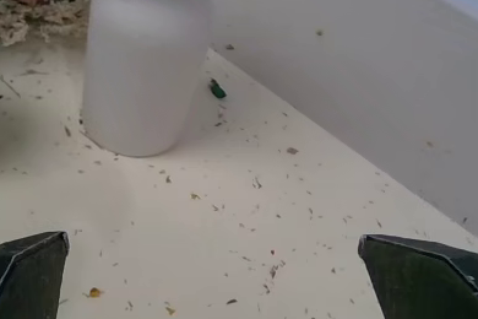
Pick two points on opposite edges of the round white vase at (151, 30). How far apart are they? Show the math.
Actual size ≈ 7.5 cm
Edge pixels: (89, 26), (211, 35)
Apparent size = sqrt((211 - 89)^2 + (35 - 26)^2) = 122 px
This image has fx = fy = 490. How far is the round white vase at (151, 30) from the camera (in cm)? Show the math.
Distance from the camera = focal length * actual size / apparent size = 490 * 7.5 / 122 = 30.1 cm
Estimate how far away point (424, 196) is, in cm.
39.9
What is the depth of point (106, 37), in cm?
28.8
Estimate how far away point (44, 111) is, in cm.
35.6
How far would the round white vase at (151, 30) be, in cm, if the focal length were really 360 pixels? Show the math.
Distance from the camera = focal length * actual size / apparent size = 360 * 7.5 / 122 = 22.1 cm
